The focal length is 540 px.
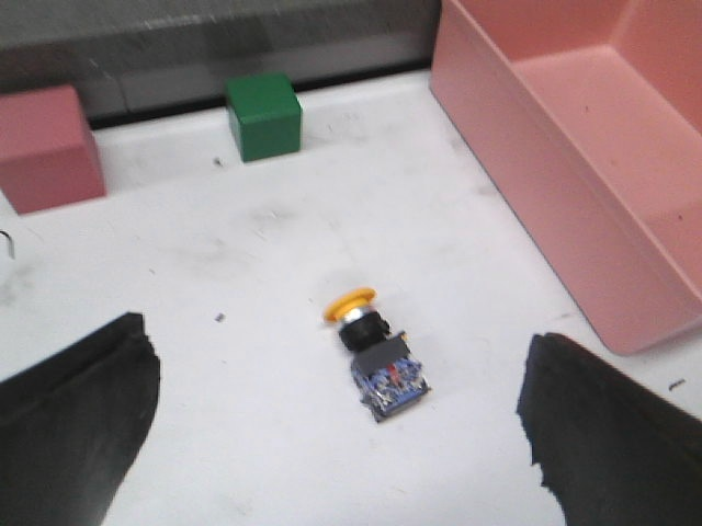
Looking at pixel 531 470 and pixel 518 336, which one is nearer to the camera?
pixel 531 470

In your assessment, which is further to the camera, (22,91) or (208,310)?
(22,91)

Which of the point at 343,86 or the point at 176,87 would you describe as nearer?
the point at 176,87

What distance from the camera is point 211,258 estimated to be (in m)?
0.380

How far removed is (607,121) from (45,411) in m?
0.522

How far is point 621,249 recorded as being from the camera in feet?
1.051

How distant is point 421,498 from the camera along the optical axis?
0.306 m

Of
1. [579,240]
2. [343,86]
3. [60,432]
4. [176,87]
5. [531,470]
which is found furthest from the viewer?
[343,86]

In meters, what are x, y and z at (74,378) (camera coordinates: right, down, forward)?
(-0.038, 0.019, 0.074)

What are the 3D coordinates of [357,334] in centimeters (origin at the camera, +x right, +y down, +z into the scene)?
(0.3, 5.9, 33.0)

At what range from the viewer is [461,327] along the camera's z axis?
368 millimetres

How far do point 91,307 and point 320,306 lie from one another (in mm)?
148

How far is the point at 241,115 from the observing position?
1.302 ft

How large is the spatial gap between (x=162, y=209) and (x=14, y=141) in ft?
0.330

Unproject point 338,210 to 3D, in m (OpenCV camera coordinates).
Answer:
(-0.010, -0.021, 0.414)

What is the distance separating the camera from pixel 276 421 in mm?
321

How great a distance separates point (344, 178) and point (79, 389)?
0.365 meters

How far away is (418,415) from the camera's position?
333 mm

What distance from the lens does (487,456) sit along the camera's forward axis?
1.060 feet

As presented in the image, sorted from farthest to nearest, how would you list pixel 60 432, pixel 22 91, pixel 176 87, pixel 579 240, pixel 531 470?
pixel 176 87, pixel 22 91, pixel 579 240, pixel 531 470, pixel 60 432

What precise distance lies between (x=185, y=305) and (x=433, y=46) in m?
0.321

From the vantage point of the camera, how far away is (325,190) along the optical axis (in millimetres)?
424

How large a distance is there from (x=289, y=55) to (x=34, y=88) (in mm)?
188
